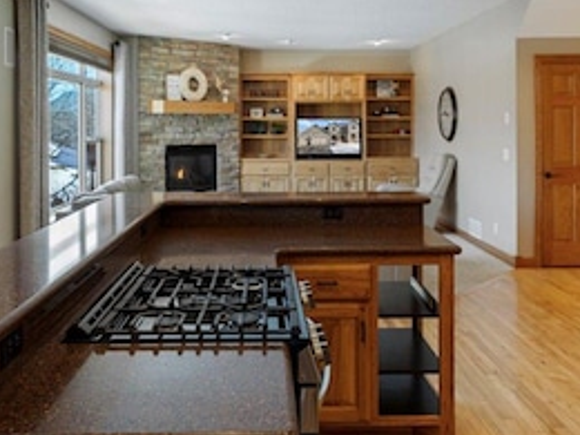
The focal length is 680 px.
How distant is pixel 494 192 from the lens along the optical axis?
731cm

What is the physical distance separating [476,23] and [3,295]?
22.7 feet

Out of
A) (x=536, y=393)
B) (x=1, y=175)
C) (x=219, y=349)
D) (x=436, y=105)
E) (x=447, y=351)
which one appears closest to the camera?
(x=219, y=349)

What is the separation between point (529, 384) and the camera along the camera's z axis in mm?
3749

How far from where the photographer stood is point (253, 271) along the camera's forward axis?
2.30 meters

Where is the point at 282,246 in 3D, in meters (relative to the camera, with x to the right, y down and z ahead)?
(-0.04, 0.11, 2.86)

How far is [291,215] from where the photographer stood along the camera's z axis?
3.44 metres

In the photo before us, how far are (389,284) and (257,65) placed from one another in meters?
7.25

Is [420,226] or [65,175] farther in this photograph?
[65,175]

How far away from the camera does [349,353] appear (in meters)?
2.88

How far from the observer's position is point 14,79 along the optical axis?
4978 mm

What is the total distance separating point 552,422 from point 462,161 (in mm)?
5249

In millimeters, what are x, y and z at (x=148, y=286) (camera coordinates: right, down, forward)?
(-436, 204, 2101)

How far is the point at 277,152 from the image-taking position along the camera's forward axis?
10.4 m

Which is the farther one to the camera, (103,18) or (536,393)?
(103,18)

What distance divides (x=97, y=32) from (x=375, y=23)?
10.4ft

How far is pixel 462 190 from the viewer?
830 centimetres

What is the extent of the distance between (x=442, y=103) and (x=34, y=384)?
8.01 meters

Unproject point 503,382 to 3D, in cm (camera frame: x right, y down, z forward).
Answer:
(113, 86, 378)

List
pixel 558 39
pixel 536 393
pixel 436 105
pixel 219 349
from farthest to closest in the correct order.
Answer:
pixel 436 105 → pixel 558 39 → pixel 536 393 → pixel 219 349

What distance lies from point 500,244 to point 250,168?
3.97 m

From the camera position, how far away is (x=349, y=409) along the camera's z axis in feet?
9.54
